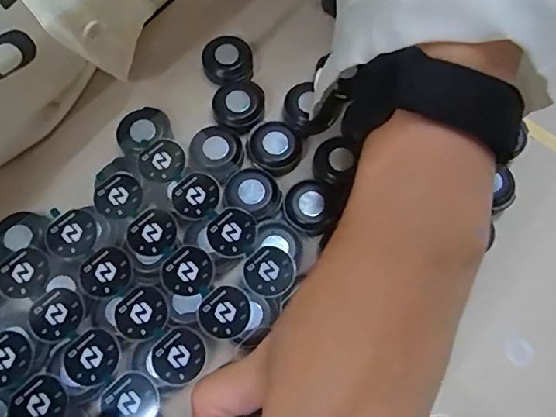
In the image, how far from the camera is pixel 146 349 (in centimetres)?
22.3

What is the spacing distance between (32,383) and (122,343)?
0.042 meters

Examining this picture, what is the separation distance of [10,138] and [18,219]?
50 mm

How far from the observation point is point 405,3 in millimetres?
176

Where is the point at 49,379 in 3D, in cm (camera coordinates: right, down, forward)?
(-10.4, 7.8, 21.7)

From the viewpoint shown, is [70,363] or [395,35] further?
[70,363]

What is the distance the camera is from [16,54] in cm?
21.4

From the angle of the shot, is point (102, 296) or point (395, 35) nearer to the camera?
point (395, 35)

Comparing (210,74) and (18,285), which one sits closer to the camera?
(18,285)

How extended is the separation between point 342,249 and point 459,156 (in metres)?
0.050

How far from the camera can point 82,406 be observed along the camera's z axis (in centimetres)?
21.4

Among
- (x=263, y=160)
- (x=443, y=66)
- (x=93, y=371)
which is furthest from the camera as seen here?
(x=263, y=160)

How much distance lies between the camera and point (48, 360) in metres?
0.220

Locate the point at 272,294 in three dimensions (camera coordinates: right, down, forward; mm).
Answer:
(-3, 42, 234)

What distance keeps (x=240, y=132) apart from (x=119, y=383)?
14.2cm

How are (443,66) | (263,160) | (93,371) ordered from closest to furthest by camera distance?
(443,66) → (93,371) → (263,160)

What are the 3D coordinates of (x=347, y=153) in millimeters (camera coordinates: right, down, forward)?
(37, -30, 259)

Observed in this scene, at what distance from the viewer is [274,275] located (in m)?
0.236

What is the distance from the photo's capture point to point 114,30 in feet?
0.760

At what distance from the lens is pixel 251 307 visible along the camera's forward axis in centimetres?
23.2

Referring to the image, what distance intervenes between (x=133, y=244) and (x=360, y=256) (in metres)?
0.127

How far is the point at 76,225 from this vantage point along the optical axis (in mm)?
241

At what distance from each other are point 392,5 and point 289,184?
12.0 cm
